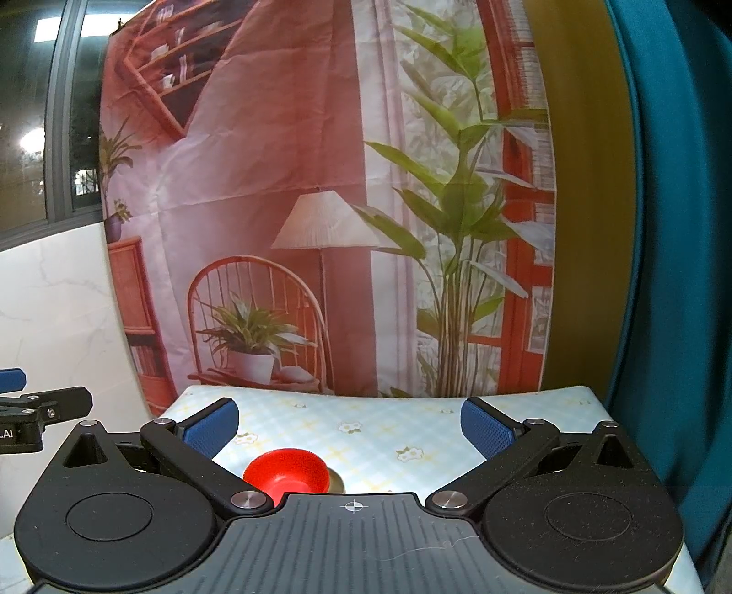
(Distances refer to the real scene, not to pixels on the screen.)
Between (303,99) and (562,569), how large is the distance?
78.7 centimetres

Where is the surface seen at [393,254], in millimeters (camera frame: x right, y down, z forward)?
(90, -135, 693)

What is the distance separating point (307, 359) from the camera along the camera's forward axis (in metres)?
0.829

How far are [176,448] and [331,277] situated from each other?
68.0cm

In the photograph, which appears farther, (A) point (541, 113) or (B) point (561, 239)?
(B) point (561, 239)

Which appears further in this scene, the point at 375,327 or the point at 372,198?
the point at 375,327

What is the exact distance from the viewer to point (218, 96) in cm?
65.5

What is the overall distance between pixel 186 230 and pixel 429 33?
29.33 inches

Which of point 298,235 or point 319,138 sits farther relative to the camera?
point 298,235

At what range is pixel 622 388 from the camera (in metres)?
0.638

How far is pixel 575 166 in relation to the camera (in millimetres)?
558

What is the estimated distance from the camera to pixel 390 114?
1.947 ft

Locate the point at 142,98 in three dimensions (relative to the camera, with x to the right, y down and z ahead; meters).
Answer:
(-0.597, -0.641, 0.694)

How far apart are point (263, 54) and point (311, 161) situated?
12.23 inches

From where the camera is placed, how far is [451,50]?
0.510m

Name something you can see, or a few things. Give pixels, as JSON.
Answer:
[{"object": "teal curtain", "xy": [677, 274]}]

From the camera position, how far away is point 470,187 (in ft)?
1.988

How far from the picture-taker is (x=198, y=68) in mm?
636
